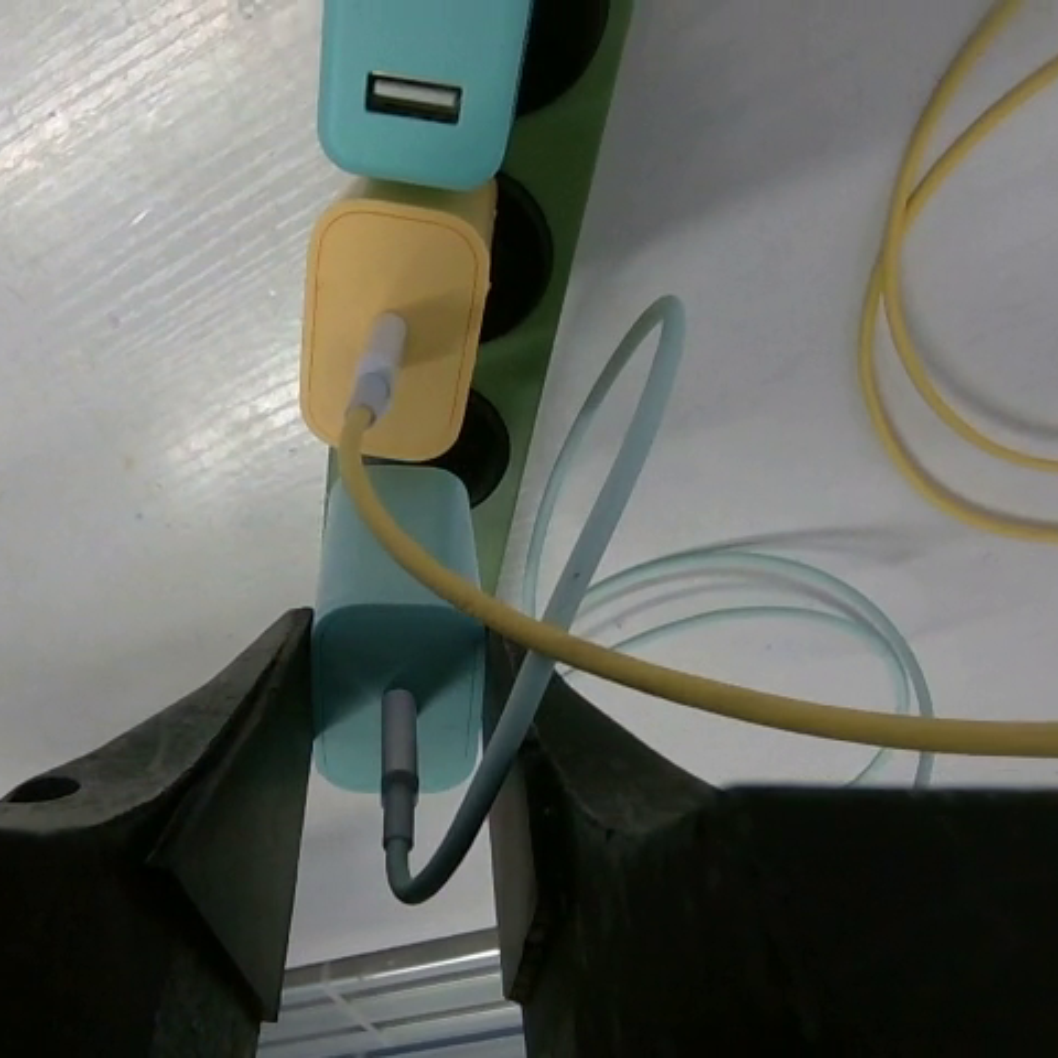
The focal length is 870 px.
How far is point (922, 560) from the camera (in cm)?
23.4
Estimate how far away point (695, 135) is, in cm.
17.9
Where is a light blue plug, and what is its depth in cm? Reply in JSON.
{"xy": [384, 633], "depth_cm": 12.3}
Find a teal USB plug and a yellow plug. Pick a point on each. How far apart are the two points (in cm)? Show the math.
Teal USB plug: pixel (419, 76), depth ~ 11.0 cm
Yellow plug: pixel (395, 247), depth ~ 12.4 cm
Difference in the image plane ~ 1.8 cm
Depth difference = 12.4 - 11.0 = 1.4 cm
Total distance = sqrt(difference in the image plane**2 + depth difference**2) = sqrt(1.8**2 + 1.4**2) = 2.3 cm
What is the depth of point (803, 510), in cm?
22.9
